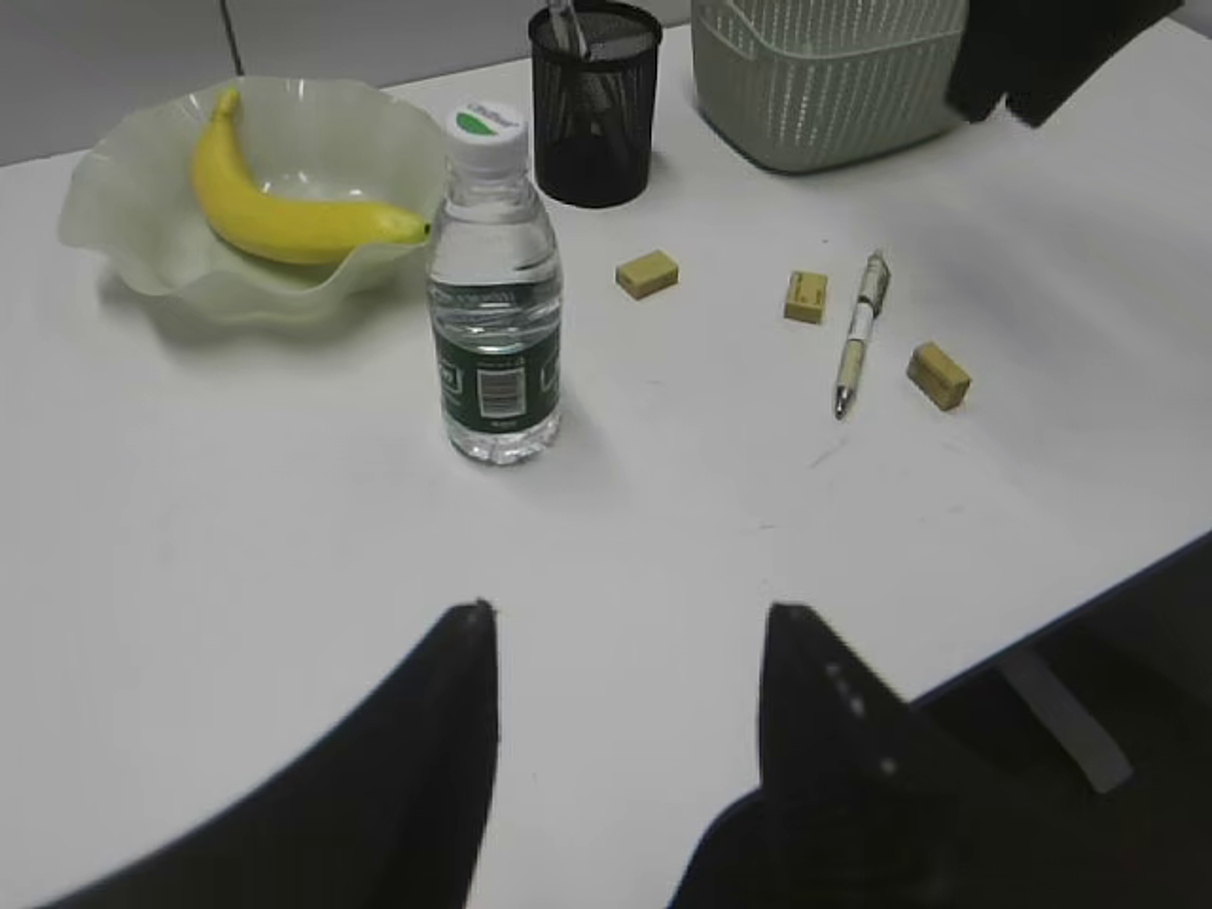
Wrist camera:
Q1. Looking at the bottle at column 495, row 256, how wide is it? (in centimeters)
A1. approximately 5.4 cm

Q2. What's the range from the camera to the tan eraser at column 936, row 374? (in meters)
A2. approximately 0.484 m

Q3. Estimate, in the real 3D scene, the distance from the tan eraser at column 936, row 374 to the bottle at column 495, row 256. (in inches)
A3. approximately 9.8 in

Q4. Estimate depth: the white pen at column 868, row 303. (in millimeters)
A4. approximately 541 mm

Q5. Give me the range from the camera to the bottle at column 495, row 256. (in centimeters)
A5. approximately 36.1 cm

